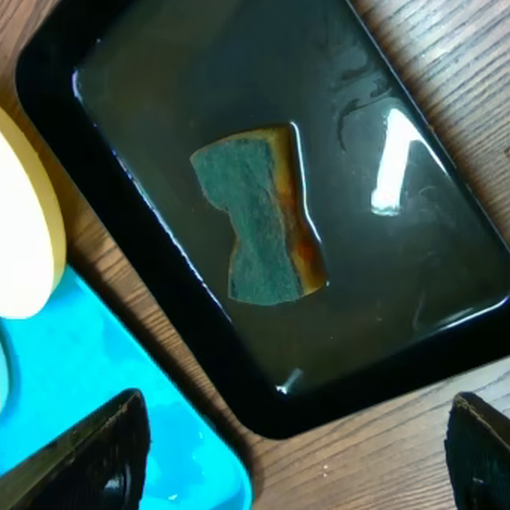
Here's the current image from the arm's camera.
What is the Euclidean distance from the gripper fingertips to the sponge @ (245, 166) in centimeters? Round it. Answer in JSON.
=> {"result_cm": 18}
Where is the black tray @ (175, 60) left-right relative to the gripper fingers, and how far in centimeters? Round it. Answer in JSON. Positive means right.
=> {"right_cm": -7}
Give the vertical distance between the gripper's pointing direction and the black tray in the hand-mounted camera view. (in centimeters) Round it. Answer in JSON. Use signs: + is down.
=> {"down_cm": -5}
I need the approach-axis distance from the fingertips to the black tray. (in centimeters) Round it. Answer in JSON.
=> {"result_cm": 22}
